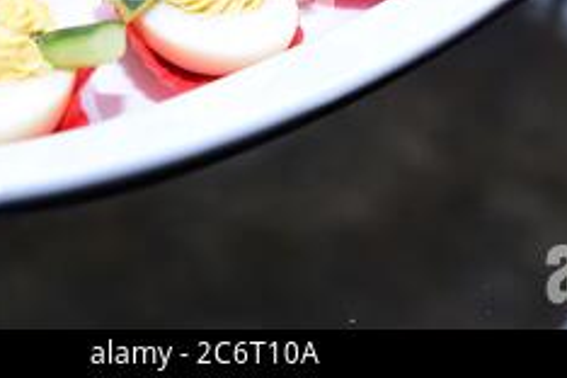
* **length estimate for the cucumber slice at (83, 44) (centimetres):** 2.3
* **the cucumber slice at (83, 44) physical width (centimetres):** 1.1
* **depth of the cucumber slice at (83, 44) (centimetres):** 47.2
